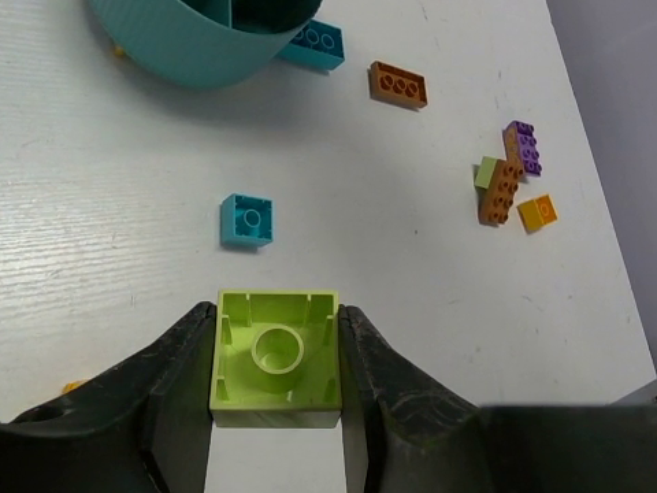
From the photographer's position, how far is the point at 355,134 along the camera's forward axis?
49.0 cm

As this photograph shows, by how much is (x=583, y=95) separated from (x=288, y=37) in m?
0.606

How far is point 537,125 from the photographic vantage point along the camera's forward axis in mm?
681

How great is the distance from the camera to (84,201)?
0.334 meters

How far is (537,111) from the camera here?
27.22 inches

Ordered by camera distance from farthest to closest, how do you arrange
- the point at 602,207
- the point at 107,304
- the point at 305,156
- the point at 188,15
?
1. the point at 602,207
2. the point at 305,156
3. the point at 107,304
4. the point at 188,15

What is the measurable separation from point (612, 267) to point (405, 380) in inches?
28.14

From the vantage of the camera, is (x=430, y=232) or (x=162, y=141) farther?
(x=430, y=232)

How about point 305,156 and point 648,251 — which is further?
point 648,251

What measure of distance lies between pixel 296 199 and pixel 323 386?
30.5cm

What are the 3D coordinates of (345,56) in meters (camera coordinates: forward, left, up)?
(0.507, -0.015, 0.177)

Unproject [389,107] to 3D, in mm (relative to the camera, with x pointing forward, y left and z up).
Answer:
(526, -58, 134)

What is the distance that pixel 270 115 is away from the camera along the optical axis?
0.439m

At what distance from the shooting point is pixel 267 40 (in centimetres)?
33.7

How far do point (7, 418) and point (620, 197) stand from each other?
783 mm

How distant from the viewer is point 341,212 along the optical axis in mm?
460

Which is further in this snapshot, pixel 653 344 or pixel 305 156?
pixel 653 344

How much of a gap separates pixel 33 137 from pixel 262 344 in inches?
10.42

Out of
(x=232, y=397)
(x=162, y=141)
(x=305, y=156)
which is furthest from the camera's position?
(x=305, y=156)

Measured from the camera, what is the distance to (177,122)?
387mm

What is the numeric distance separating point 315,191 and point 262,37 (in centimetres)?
14.7

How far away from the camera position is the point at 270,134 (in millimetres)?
434

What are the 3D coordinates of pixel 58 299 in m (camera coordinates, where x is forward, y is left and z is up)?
(0.312, 0.162, -0.032)
